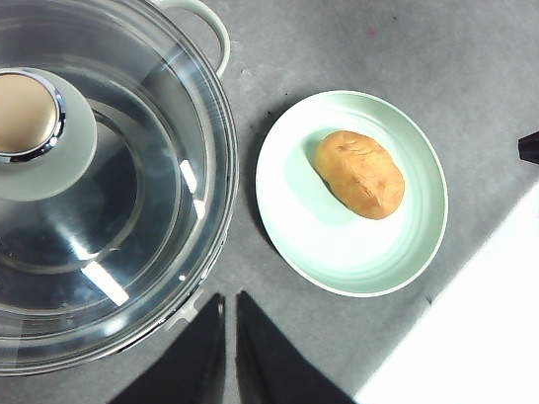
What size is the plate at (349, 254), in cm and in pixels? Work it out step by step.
Physical size ≈ 20.4 cm
Edges: (305, 100), (399, 288)
Apparent size = √((399 − 305)² + (288 − 100)²) = 210 px
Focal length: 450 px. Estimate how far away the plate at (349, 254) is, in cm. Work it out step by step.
Distance from the camera = focal length × physical size ÷ apparent size = 450 × 20.4 ÷ 210 = 43.7 cm
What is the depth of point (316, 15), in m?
0.49
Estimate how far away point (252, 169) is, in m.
0.44
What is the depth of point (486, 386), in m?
0.45
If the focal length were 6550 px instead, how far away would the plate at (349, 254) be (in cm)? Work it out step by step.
Distance from the camera = focal length × physical size ÷ apparent size = 6550 × 20.4 ÷ 210 = 636.3 cm
